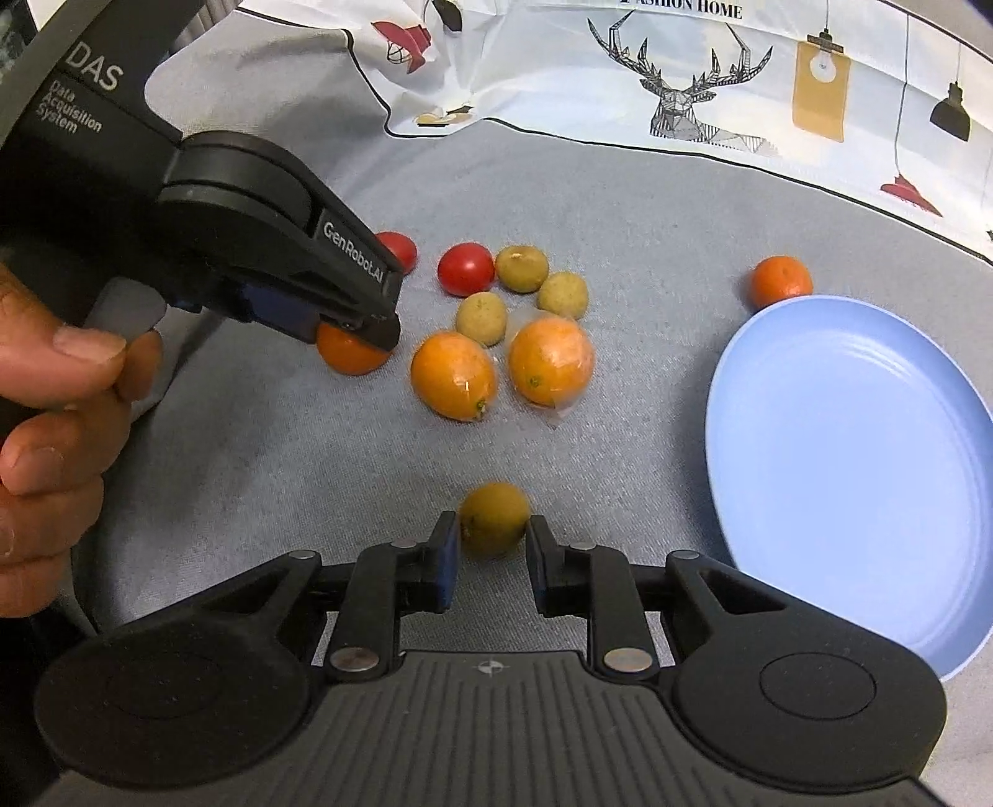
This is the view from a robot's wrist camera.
The direct distance between the small yellow fruit near (563, 295) and the blue plate near (849, 441) works out to 6 inches.
Width-wise, the yellow-green fruit near (522, 267) comes in at 1 inch.
The yellow-green fruit near (522, 267) sits 9 inches from the camera.
